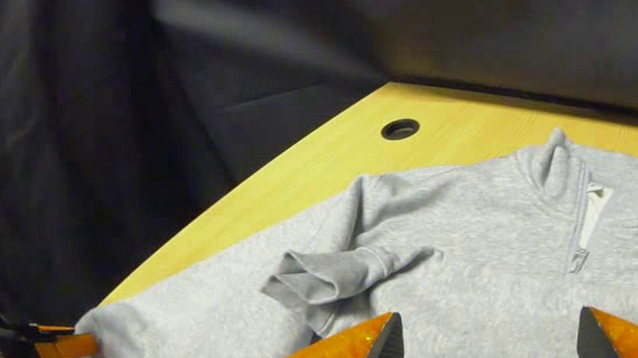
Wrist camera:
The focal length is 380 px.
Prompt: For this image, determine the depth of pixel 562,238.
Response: 10.3in, roughly.

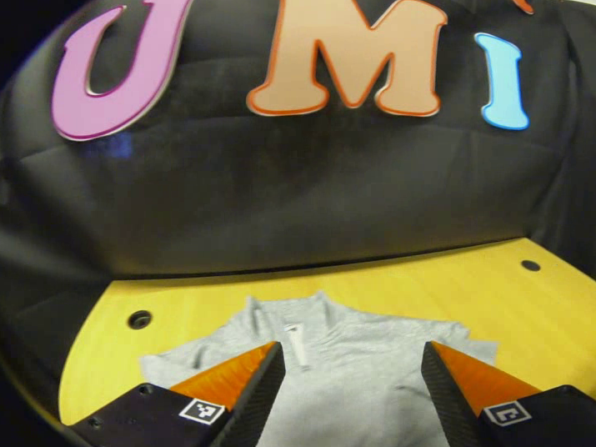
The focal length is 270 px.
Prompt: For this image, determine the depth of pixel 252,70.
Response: 12.3in, roughly.

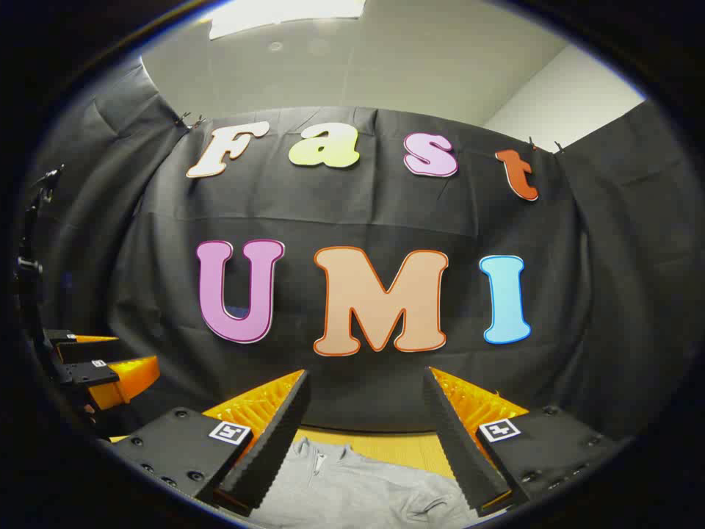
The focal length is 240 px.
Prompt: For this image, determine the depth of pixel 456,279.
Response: 23.2in, roughly.

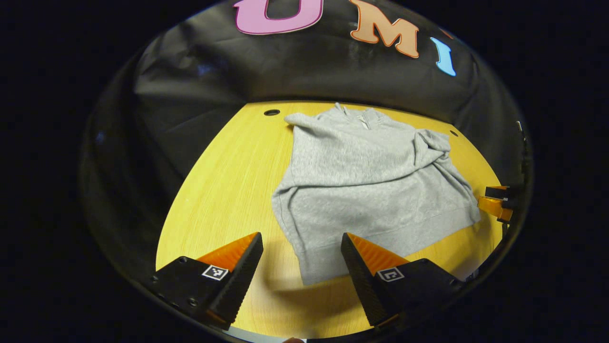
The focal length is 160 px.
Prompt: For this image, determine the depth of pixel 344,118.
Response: 15.2in, roughly.

